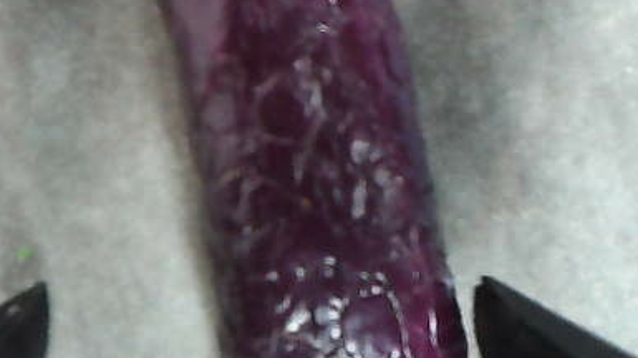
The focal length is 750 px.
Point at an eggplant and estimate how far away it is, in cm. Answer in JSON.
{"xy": [309, 204], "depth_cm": 10.7}
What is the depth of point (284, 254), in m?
0.11
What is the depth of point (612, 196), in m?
0.15
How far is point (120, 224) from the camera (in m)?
0.14
